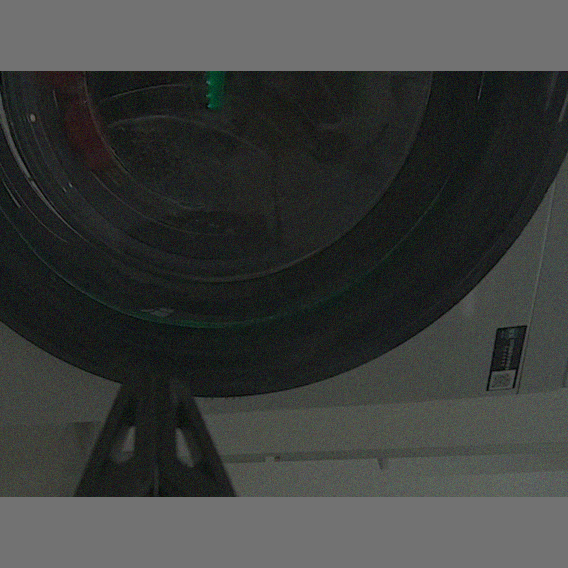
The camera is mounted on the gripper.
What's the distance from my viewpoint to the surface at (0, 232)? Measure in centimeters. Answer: Its depth is about 39.2 cm.
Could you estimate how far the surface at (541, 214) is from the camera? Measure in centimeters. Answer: Maybe 45.0 cm.
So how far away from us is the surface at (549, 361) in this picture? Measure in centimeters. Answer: The depth is 51.6 cm.
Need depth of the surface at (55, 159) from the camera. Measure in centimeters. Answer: Maybe 42.5 cm.
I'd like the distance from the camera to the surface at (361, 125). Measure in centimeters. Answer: It's roughly 43.5 cm from the lens.
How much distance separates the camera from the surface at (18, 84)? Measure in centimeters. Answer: Close to 40.0 cm.
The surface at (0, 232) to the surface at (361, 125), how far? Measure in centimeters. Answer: That's roughly 27.8 cm.
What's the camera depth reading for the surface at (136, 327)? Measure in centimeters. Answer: Around 43.5 cm.
